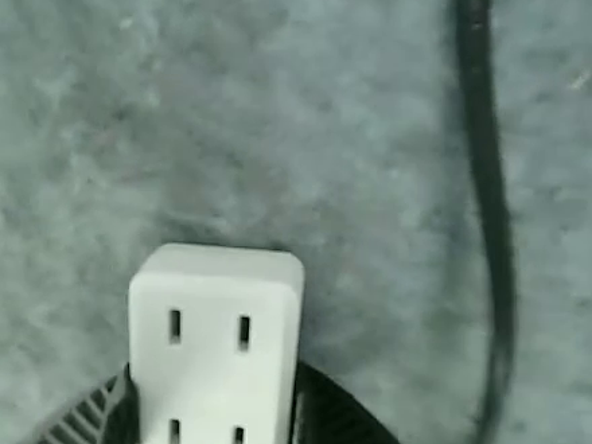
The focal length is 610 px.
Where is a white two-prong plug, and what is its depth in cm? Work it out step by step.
Pixel: (215, 310)
Edges: (132, 377), (292, 389)
Size in pixels = √((292 − 132)² + (389 − 377)²) = 160 px
True size ≈ 2.9 cm
Distance = focal length × true size ÷ size in pixels = 610 × 2.9 ÷ 160 = 11.1 cm
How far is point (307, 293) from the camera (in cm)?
12.2
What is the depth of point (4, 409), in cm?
14.2
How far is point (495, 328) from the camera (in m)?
0.115
